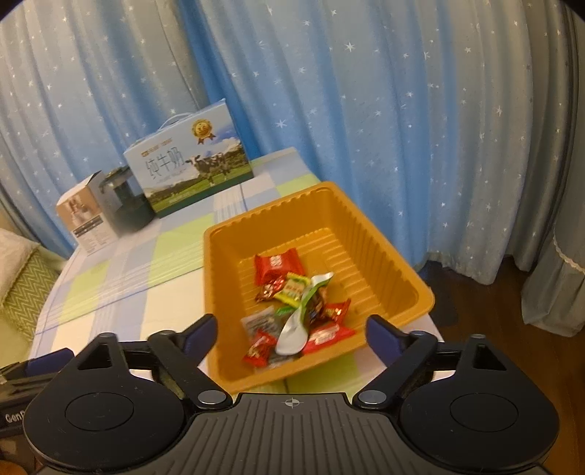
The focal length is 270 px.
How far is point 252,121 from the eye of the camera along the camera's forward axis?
2.368ft

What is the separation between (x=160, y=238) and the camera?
0.568 m

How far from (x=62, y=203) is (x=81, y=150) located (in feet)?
1.433

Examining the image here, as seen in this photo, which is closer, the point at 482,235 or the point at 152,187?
the point at 152,187

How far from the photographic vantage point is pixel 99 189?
0.595 m

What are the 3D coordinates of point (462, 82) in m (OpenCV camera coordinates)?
(0.531, -0.529, 0.601)

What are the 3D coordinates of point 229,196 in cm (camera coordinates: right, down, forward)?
(-14.3, -13.0, 61.3)

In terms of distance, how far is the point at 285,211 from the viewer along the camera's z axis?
41.2 cm

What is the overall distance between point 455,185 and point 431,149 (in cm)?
17.8

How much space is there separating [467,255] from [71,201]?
143.4cm

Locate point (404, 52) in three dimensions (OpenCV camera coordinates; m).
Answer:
(0.326, -0.579, 0.582)

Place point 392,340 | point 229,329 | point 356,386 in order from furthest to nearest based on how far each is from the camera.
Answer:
point 229,329, point 356,386, point 392,340

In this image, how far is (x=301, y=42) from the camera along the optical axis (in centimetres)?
57.4

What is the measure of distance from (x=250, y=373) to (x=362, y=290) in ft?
0.534

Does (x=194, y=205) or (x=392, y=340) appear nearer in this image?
(x=392, y=340)

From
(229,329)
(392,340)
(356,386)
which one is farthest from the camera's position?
(229,329)

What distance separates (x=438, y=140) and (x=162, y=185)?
2.821ft

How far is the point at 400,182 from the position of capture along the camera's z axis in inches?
32.72

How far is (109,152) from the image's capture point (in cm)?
80.4

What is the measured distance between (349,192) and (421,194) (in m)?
0.291

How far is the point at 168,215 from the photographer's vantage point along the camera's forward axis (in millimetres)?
646

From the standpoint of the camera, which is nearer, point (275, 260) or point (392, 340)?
point (392, 340)

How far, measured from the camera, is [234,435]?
4.5 cm
